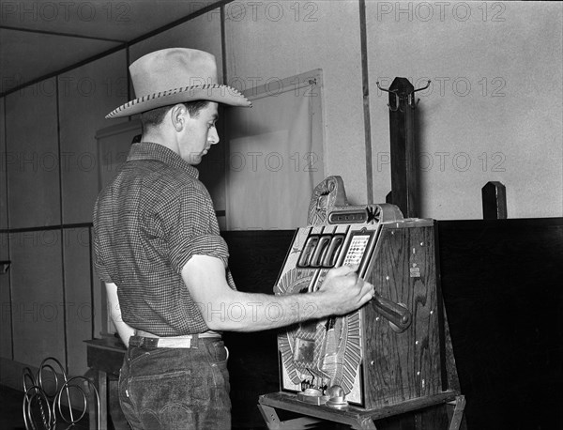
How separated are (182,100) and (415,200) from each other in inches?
33.1

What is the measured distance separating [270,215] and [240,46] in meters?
1.03

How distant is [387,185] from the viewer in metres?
3.80

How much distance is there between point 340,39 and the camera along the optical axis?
4.03m

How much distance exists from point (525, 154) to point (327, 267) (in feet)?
4.66

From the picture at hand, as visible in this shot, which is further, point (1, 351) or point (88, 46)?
point (1, 351)

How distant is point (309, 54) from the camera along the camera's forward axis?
13.8ft

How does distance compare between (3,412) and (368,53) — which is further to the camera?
(3,412)

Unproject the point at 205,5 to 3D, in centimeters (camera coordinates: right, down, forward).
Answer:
(-47, -129, 488)

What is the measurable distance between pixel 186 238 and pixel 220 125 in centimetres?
298

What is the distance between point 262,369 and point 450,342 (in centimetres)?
134

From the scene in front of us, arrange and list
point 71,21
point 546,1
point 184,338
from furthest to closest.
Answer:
point 71,21 → point 546,1 → point 184,338

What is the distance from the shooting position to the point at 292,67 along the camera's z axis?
4.33m

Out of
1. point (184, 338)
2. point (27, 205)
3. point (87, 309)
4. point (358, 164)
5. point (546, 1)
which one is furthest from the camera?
point (27, 205)

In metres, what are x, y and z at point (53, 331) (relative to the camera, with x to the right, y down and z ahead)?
(-1.96, 1.01, 6.80)

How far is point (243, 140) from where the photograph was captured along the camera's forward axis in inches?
187

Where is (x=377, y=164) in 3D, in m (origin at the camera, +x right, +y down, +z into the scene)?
(0.47, -0.24, 3.84)

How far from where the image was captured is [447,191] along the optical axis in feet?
11.9

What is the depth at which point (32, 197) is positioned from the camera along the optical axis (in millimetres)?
7340

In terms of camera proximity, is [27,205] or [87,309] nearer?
[87,309]

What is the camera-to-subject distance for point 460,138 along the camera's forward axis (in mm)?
3580

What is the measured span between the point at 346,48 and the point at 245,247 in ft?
3.80

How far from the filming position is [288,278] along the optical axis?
8.18 ft
